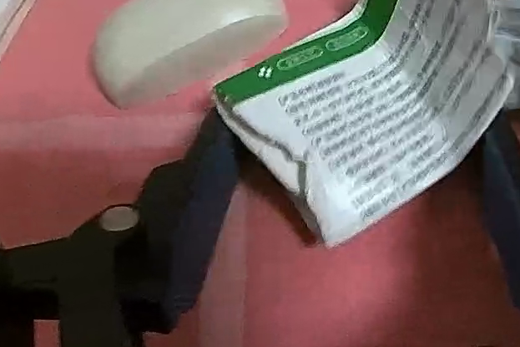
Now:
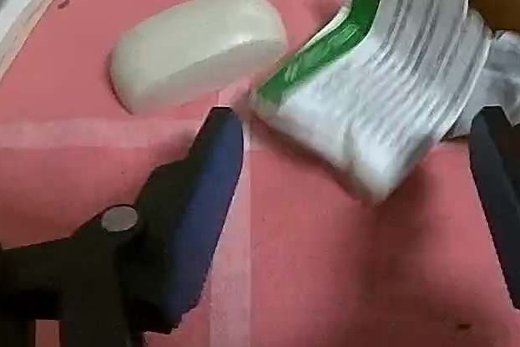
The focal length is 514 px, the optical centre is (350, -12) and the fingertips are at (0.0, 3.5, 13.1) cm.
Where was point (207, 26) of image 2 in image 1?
[192, 4]
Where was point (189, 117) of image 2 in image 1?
[180, 108]
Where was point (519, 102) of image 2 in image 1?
out of view
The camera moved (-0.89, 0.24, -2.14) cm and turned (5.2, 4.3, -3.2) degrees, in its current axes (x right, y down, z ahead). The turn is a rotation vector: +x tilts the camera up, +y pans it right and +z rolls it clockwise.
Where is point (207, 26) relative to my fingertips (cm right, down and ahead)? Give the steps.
Match in image 1: (192, 4)
Lens distortion: small
Corrected for the turn = (192, 4) rotated by (-5.2, -4.3, 3.2) degrees = (146, 42)
Disparity in x = 146 − 207 = -61 px
Pixels from centre = 146 − 350 = -204 px
Depth = (focal length × move right − pixels from centre × move ahead) ÷ disparity = (514 × (-0.89) − (-204) × (-2.14)) ÷ (-61) = (-457.46 − 436.56) ÷ (-61) = -894.02 ÷ (-61) = 14.7 cm
Right of the camera = (x − centre x) × depth ÷ focal length = (207 − 350) × 14.7 ÷ 514 = -4.1 cm
Down from the camera = (y − centre y) × depth ÷ focal length = (26 − (-12)) × 14.7 ÷ 514 = 1.1 cm
From the fingertips = (right, down, depth) − fingertips = (-4.1, 1.1, 14.7) − (0.0, 3.5, 13.1) = (-4.1, -2.4, 1.6) cm
Between the fingers? no
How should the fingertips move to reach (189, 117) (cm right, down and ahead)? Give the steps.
Match in image 1: (180, 108)
Lens distortion: large, but it has little effect on this depth
Corrected for the turn = (180, 108) rotated by (-5.2, -4.3, 3.2) degrees = (123, 151)
Disparity in x = 123 − 189 = -66 px
Pixels from centre = 123 − 350 = -227 px
Depth = (focal length × move right − pixels from centre × move ahead) ÷ disparity = (514 × (-0.89) − (-227) × (-2.14)) ÷ (-66) = (-457.46 − 485.78) ÷ (-66) = -943.24 ÷ (-66) = 14.3 cm
Right of the camera ≈ -4.7 cm
Down from the camera ≈ 3.8 cm
From the fingertips = (right, down, depth) − fingertips = (-4.7, 3.8, 14.3) − (0.0, 3.5, 13.1) = (-4.7, 0.3, 1.2) cm
Between the fingers? maybe
